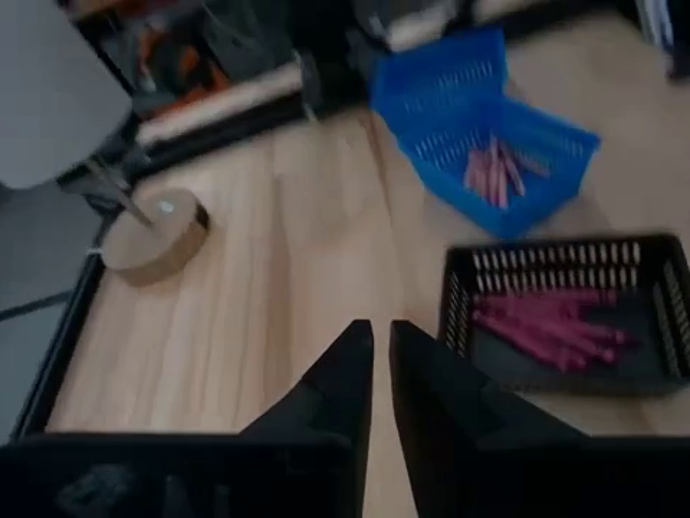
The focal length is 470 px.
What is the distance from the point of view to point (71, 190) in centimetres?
285.5

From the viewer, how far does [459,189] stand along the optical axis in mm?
416

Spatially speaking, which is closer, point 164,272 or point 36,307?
point 164,272

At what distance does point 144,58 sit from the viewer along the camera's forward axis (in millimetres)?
2184

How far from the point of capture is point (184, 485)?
0.035 meters

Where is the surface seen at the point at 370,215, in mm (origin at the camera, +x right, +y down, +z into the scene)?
(27, -47, 506)

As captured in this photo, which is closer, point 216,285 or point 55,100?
point 55,100

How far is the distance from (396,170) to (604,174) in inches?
8.39

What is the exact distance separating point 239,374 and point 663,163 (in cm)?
43.0

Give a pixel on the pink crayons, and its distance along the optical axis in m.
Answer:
(548, 324), 0.350 m

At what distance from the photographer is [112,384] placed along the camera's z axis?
0.475 m

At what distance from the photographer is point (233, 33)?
2926 mm

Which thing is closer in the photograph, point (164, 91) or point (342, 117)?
point (342, 117)

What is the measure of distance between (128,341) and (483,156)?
434 mm

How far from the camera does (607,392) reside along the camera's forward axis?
0.972 ft

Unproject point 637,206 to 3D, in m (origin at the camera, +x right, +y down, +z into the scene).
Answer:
(0.251, -0.045, 0.398)

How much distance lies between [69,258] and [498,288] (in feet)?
8.120

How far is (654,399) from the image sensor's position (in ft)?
0.981
